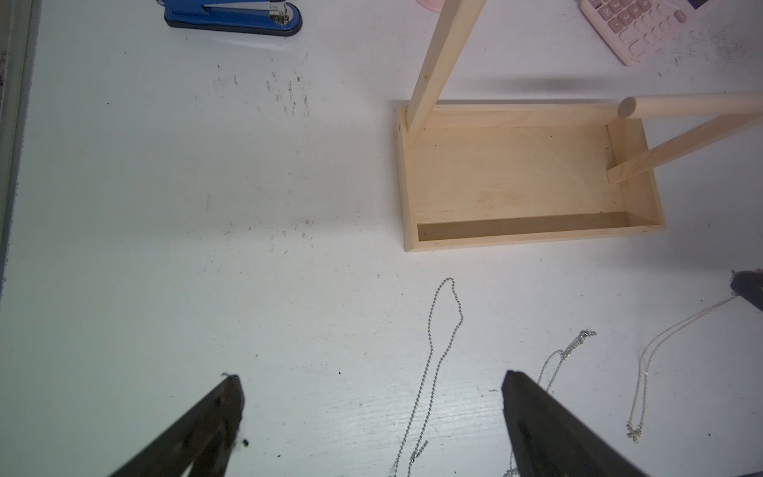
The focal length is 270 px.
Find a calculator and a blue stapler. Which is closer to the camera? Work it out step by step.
Calculator: pixel (637, 25), depth ≈ 37.4 cm
Blue stapler: pixel (263, 17), depth ≈ 32.2 cm
Comparison: 32.2 < 37.4
Closer: blue stapler
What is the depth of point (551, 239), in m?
0.296
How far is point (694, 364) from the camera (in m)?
0.322
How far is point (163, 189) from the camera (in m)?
0.289
